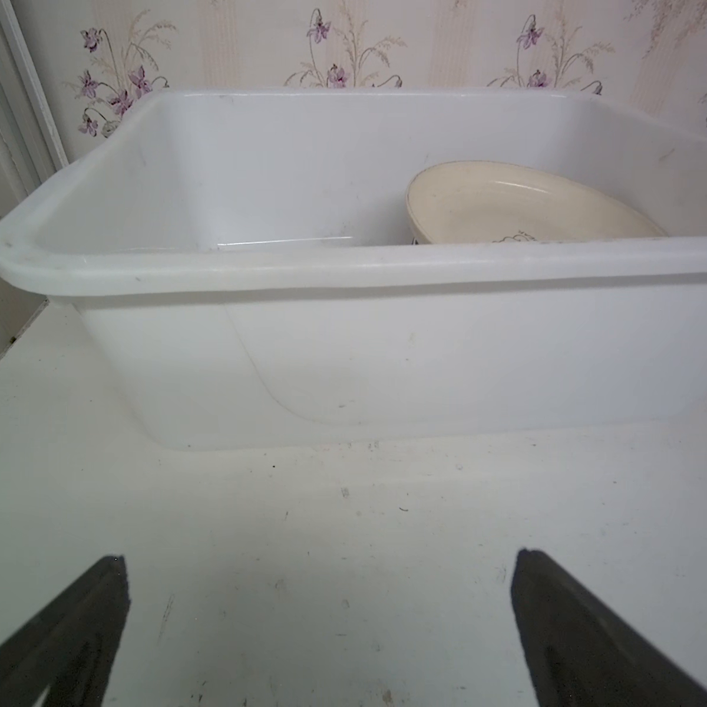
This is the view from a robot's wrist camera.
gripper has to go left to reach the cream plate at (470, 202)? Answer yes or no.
no
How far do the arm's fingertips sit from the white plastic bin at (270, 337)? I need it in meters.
0.100 meters
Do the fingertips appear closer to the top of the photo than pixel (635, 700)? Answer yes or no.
yes
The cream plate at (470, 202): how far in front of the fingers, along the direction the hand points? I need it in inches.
11.7 inches
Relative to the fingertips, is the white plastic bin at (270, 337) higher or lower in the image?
higher
